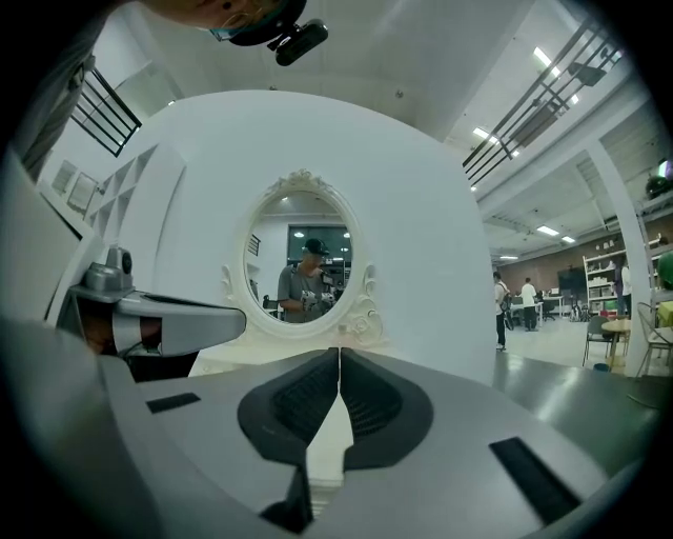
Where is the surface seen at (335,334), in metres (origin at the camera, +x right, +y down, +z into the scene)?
(-0.010, 0.231, 0.547)

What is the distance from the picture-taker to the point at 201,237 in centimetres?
58.9

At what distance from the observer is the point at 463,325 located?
2.010ft

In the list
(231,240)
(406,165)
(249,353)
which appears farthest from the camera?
(406,165)

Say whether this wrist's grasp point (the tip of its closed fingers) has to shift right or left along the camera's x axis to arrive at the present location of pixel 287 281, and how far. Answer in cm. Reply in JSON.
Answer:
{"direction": "left", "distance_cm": 20.0}

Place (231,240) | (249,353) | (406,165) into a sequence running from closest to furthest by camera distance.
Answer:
(249,353), (231,240), (406,165)

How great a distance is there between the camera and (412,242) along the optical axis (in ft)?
2.162

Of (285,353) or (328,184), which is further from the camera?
(328,184)

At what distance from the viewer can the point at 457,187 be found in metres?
0.781

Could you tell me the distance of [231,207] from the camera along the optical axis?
62.0 cm

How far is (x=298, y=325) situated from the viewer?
57.1 cm

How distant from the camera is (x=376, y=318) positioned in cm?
56.7

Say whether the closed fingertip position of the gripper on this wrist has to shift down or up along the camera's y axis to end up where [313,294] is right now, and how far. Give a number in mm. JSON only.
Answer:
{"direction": "down", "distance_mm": 43}

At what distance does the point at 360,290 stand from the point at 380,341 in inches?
8.19

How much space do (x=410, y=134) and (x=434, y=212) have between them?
651 millimetres

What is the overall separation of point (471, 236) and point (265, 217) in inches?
41.98

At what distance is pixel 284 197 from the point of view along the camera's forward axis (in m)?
0.669

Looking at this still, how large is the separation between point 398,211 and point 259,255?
0.647 meters

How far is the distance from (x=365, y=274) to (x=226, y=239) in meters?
0.600

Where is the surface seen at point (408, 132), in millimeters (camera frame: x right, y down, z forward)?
(483, -953, 844)

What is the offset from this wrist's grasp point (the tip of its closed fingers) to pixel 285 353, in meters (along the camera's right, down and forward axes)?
(-0.187, 0.251, 0.421)

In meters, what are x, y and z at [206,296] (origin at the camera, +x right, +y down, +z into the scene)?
(-0.550, 0.110, 0.547)

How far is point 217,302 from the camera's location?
0.549 m

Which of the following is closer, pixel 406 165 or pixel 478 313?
pixel 478 313

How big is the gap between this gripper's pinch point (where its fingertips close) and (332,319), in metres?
0.466

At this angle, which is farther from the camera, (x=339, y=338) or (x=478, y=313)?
(x=478, y=313)

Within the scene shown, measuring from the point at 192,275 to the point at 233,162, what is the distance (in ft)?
2.011
